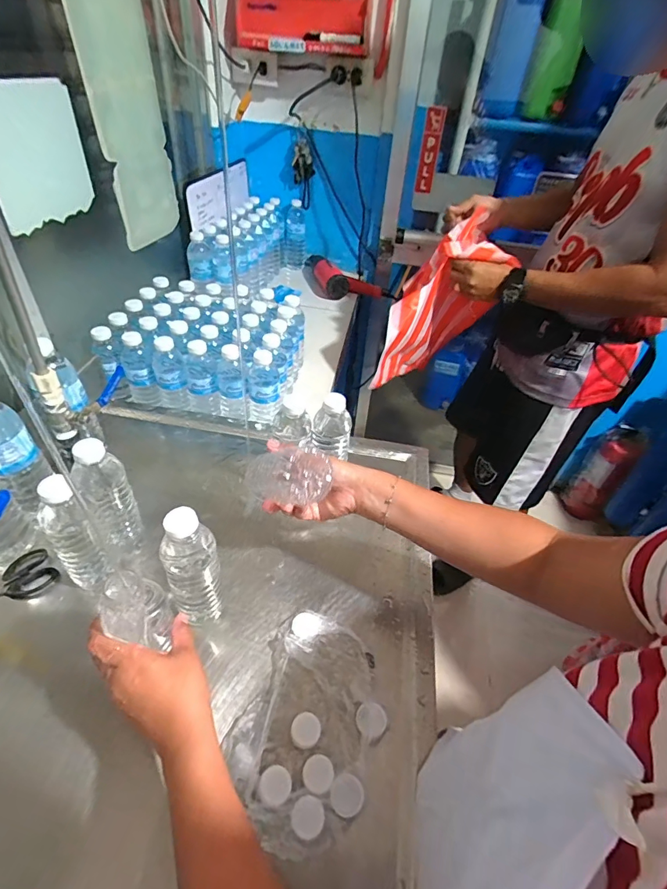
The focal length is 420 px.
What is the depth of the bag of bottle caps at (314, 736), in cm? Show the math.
Edge pixels: (359, 637), (260, 840)
Actual size ≈ 24.0 cm
Size in the image = √((359 - 260)² + (840 - 637)²) = 226 px
Distance from the camera = focal length · actual size / size in the image = 420 · 24.0 / 226 = 44.6 cm
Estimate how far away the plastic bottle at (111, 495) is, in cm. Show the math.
Edge pixels: (78, 440), (140, 549)
Actual size ≈ 15.6 cm
Size in the image = √((140 - 78)² + (549 - 440)²) = 125 px
Distance from the camera = focal length · actual size / size in the image = 420 · 15.6 / 125 = 52.4 cm
